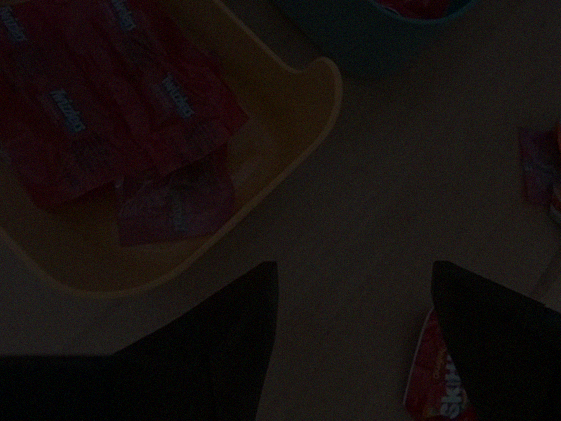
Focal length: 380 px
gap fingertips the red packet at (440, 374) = 141 millimeters
